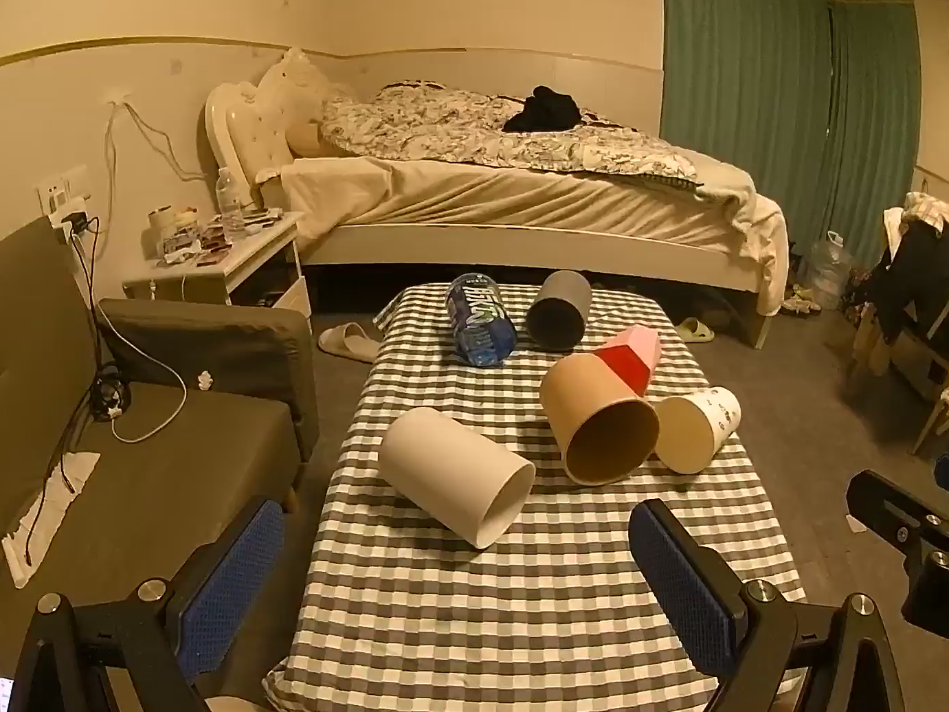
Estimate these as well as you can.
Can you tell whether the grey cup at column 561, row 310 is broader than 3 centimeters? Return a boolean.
True
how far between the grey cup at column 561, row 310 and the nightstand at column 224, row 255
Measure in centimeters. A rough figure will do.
The distance is about 85 centimeters.
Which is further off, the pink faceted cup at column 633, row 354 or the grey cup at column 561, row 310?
The grey cup is the farther one.
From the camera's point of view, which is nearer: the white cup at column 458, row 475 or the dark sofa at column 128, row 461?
Going with the white cup.
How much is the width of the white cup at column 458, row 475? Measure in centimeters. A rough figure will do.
I'd put it at 7 centimeters.
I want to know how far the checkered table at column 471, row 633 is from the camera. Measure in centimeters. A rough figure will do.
Around 24 centimeters.
